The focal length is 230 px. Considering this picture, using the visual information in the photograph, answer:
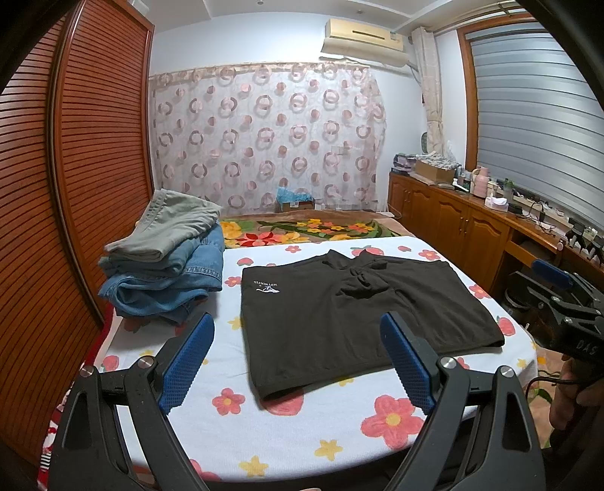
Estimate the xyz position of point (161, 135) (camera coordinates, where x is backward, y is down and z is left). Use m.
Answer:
(-1.765, -1.142, 1.300)

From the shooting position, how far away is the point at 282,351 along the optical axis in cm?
27.1

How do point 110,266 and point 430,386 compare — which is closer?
point 430,386

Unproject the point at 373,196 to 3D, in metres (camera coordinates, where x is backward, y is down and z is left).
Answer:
(-2.270, -0.583, -0.791)

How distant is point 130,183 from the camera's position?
0.92 m

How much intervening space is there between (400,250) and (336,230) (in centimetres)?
84.3

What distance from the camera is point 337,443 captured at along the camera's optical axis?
170mm

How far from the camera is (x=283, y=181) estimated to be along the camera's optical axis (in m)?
2.15

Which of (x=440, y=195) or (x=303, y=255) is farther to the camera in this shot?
(x=440, y=195)

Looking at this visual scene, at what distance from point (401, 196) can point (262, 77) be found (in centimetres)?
174.1

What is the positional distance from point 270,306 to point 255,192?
1.96 metres

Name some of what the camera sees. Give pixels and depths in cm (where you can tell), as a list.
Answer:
- slatted wooden wardrobe (76, 189)
- white flowered sheet (287, 431): 18.5 cm

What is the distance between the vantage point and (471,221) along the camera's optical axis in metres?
1.25

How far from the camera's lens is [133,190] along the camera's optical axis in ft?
3.15

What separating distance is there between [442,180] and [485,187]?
0.40 metres

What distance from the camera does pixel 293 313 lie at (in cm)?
33.6

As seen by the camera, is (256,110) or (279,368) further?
(256,110)

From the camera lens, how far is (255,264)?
48.1 cm
